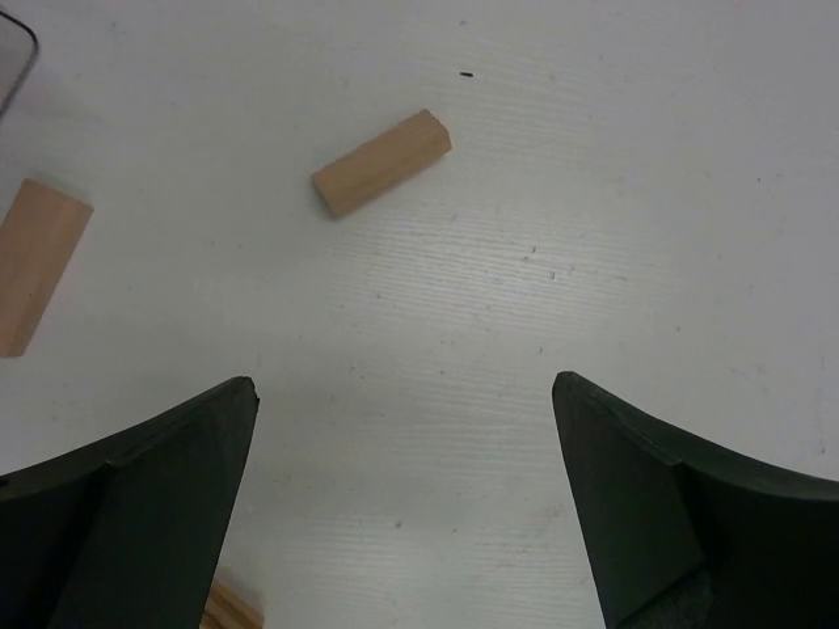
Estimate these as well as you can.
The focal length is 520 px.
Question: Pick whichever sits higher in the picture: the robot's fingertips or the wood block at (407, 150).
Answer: The wood block at (407, 150)

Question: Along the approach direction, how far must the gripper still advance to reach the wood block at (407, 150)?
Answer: About 16.9 cm

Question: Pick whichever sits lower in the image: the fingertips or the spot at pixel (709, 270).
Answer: The fingertips

